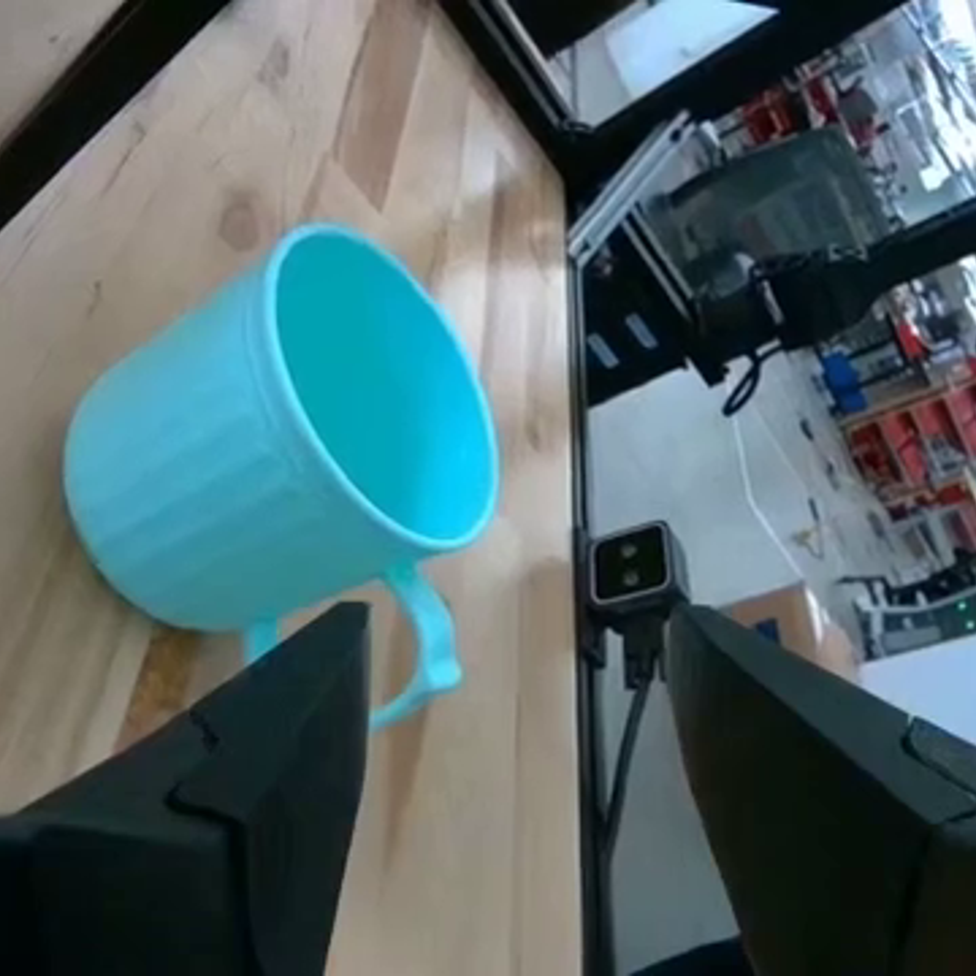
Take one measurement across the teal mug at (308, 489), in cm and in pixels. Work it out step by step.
Real size ≈ 11.0 cm
Edge pixels: (179, 318), (455, 684)
Apparent size = √((455 − 179)² + (684 − 318)²) = 458 px
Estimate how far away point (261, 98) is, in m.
0.402
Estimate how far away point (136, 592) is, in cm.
23.2
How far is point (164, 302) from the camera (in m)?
0.301
